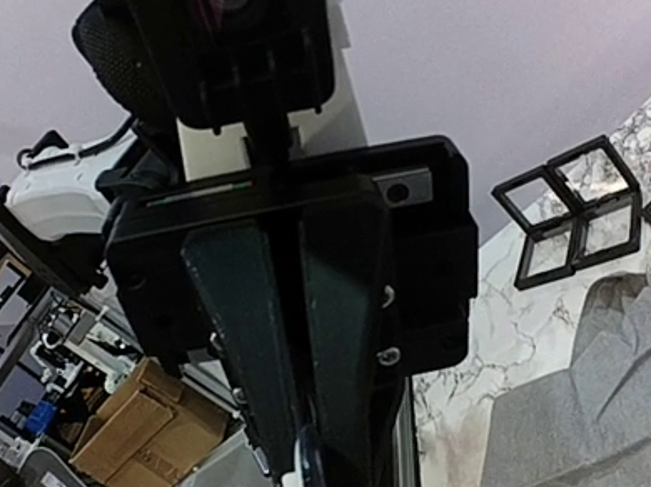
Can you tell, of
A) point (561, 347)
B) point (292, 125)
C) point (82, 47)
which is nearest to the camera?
point (292, 125)

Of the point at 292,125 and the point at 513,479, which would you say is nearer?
the point at 292,125

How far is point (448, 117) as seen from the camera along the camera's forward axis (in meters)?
0.627

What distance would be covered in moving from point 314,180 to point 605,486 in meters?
0.272

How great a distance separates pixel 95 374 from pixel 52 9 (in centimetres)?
344.3

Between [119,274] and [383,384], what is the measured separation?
0.074m

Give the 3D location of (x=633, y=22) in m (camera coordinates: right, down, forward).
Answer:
(0.355, -0.253, 0.556)

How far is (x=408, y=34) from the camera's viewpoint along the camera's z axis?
0.582 meters

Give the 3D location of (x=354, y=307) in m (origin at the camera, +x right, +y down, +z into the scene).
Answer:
(0.006, 0.013, 0.115)

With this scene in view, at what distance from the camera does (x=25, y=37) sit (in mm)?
602

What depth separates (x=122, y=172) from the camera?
285mm

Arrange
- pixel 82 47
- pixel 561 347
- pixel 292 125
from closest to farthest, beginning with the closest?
pixel 292 125 → pixel 82 47 → pixel 561 347

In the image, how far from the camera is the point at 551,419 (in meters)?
0.335

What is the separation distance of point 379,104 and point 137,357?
1.053 metres

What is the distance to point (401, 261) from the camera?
15.5 cm

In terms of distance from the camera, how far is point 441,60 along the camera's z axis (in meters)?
0.595

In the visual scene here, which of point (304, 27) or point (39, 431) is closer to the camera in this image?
point (304, 27)

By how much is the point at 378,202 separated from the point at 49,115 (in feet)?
2.152

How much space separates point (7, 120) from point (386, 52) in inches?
19.31

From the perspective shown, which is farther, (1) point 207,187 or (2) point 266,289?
(1) point 207,187

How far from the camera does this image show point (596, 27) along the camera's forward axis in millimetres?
563

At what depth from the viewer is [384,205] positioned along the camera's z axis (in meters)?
0.130

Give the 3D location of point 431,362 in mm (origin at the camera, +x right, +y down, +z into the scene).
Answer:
(32, 36, 168)
